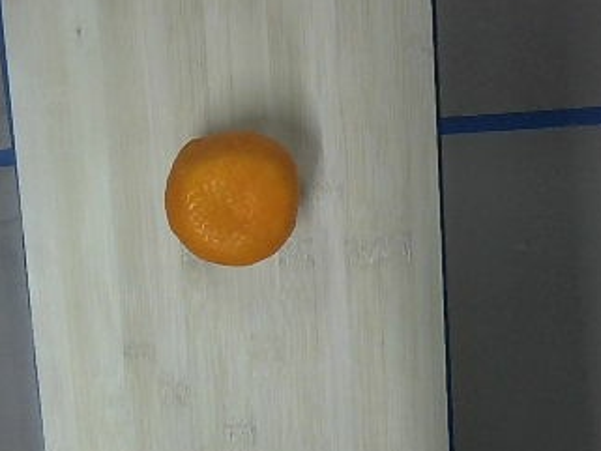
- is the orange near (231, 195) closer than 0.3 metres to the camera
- no
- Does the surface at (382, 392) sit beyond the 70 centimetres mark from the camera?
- no
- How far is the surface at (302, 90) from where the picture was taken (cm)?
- 48.3 centimetres
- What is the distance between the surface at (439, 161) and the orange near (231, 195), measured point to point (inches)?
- 5.2 inches
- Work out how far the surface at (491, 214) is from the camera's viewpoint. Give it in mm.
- 498 millimetres
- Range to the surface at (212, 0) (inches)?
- 18.8 inches
